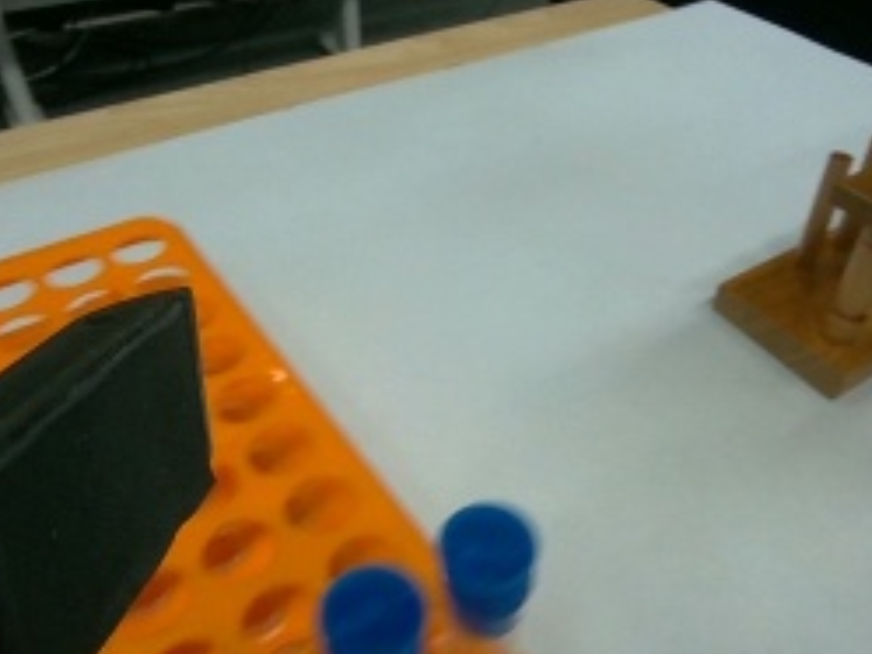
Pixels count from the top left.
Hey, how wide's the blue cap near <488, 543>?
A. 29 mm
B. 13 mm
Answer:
B.
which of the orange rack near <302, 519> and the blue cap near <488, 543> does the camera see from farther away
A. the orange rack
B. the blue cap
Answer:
A.
